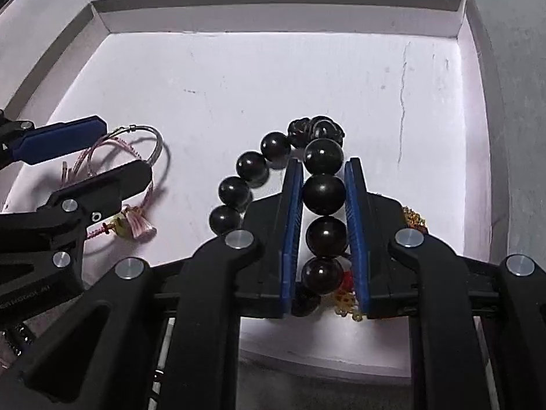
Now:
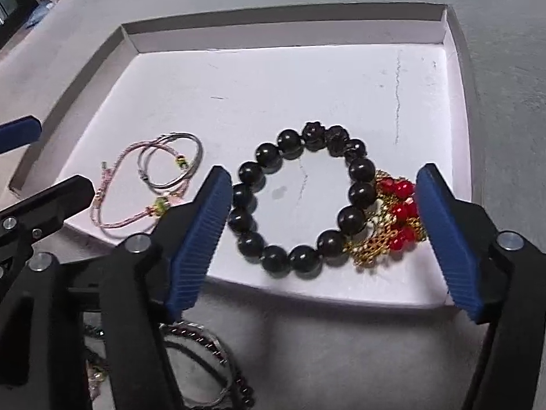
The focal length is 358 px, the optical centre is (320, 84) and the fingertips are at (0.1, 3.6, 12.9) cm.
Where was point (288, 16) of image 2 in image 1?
out of view
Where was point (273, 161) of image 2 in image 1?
[259, 174]
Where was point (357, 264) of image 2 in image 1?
[347, 313]
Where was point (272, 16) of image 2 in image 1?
out of view
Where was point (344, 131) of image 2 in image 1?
[334, 127]
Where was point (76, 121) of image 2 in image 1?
[38, 110]
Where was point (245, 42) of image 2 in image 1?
[229, 25]
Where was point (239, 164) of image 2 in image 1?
[219, 181]
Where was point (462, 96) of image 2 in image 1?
[482, 105]
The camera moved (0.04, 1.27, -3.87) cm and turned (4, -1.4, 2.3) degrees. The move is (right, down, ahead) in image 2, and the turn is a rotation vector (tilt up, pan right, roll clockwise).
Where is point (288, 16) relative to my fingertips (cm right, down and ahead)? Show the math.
Same point in image 1: out of view, so can't triangulate
Estimated depth ≈ 26.2 cm
Right of the camera = (x − centre x) × depth / focal length = (288 − 320) × 26.2 / 358 = -2.3 cm
Down from the camera = (y − centre y) × depth / focal length = (16 − 84) × 26.2 / 358 = -5.0 cm
From the fingertips = (right, down, depth) − fingertips = (-2.3, -5.0, 26.2) − (0.1, 3.6, 12.9) = (-2.4, -8.6, 13.3) cm
Between the fingers? no
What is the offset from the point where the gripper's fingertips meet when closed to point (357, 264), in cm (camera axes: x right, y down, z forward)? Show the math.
Same point in image 1: (347, 313)
Lens distortion: too large to triangulate
Estimated depth ≈ 15.0 cm
Right of the camera ≈ 1.7 cm
Down from the camera ≈ 8.3 cm
From the fingertips = (right, down, depth) − fingertips = (1.7, 8.3, 15.0) − (0.1, 3.6, 12.9) = (1.6, 4.7, 2.1) cm
Between the fingers? no
